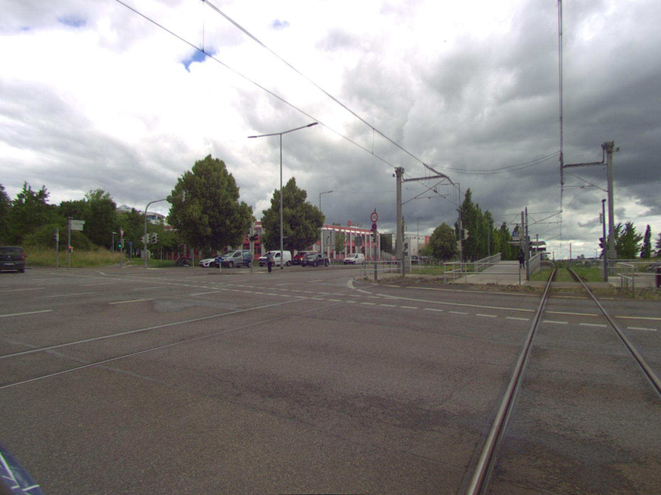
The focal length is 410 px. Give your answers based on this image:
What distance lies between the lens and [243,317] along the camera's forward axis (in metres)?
11.9

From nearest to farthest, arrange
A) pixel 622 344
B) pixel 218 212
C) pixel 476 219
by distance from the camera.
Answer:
pixel 622 344 < pixel 218 212 < pixel 476 219

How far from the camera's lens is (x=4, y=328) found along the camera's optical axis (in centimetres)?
1062

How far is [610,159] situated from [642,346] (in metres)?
23.6

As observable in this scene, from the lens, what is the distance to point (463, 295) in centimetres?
1832

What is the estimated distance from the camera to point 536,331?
9253mm

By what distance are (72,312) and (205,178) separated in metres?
35.1

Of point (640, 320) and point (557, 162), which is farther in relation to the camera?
point (557, 162)

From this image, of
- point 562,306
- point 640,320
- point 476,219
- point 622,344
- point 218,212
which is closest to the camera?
point 622,344

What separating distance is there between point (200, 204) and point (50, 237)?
66.3 feet

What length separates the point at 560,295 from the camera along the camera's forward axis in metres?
17.7

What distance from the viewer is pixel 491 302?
49.5ft

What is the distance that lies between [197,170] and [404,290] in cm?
3605

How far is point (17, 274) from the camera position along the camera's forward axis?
2794 centimetres

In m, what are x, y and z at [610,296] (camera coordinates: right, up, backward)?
(10.34, -1.76, -15.41)

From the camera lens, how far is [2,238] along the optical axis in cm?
5623

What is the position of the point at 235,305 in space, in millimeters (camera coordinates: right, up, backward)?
(-3476, -2070, -15038)

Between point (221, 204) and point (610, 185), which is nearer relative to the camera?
point (610, 185)

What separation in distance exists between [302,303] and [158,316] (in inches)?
212

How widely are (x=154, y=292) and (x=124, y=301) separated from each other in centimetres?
420

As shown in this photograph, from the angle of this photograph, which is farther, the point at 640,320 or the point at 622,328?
the point at 640,320

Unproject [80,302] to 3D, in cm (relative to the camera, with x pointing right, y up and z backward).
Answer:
(-1014, -219, -1654)

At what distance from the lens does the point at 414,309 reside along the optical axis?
526 inches
